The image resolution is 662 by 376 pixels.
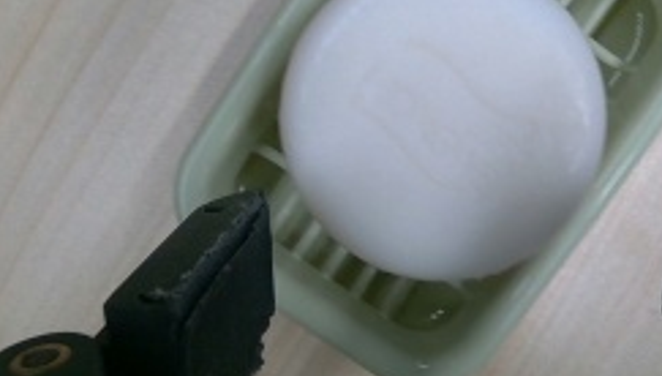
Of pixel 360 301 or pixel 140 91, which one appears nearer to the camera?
pixel 360 301

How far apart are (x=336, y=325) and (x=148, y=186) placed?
0.227ft

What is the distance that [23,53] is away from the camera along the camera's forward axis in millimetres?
171

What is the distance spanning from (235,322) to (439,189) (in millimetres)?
49

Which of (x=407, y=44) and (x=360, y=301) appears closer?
(x=407, y=44)

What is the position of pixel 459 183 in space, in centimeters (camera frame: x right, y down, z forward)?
(2.5, -0.1, 11.3)

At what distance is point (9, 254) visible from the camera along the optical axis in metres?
0.179

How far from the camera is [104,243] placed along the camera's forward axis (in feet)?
0.575

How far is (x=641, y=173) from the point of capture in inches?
6.14

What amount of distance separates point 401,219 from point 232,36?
0.258 ft

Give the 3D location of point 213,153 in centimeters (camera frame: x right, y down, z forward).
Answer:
(-2.6, -0.8, 13.8)

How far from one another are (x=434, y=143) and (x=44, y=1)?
11.8 cm

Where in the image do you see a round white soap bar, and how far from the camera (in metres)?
(442,115), 0.112 metres

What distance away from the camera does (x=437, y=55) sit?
0.367ft

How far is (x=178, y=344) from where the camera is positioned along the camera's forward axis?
0.226 ft

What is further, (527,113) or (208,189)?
(208,189)

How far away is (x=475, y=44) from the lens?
0.111m

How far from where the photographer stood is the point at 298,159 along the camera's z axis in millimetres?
120
